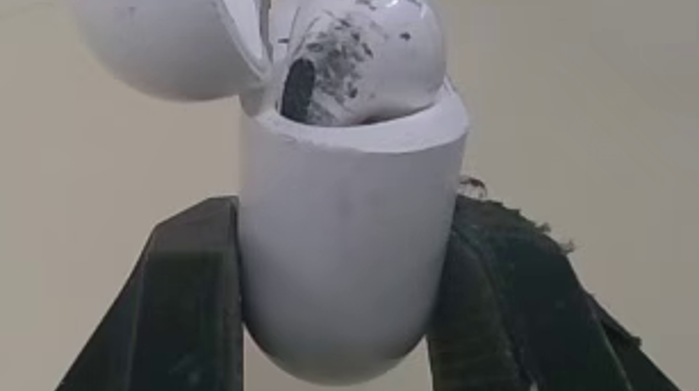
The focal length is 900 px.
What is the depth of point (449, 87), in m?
0.080
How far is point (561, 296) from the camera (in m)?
0.073
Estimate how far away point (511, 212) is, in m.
0.085
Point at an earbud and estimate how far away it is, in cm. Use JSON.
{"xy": [367, 44], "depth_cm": 7.3}
